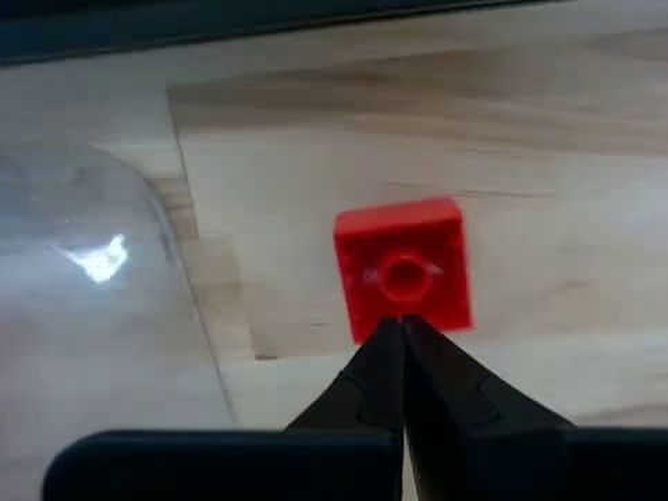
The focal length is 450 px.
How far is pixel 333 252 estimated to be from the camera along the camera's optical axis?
136 mm

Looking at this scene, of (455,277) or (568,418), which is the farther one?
(568,418)

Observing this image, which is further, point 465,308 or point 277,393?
point 277,393

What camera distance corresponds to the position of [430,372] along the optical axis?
0.07 m

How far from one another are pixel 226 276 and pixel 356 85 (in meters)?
0.07

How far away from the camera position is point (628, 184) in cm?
12.2

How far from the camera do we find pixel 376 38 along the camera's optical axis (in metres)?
0.12

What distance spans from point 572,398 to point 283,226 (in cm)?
11.2

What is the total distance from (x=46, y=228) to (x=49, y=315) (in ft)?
0.10

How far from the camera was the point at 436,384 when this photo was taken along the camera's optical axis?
70 millimetres

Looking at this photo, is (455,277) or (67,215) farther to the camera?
(67,215)

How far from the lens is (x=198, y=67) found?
12.1 cm

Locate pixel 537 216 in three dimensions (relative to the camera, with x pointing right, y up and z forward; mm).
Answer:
(59, 10, 127)

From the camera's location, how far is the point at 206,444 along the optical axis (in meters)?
0.04

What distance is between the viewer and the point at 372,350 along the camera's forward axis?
8.4 centimetres

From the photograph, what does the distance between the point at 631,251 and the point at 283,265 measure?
104 mm

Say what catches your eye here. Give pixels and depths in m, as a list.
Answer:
- small red block [400,272]: 0.114 m

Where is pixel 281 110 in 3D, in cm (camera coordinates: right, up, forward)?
(-1.4, 3.8, 12.3)
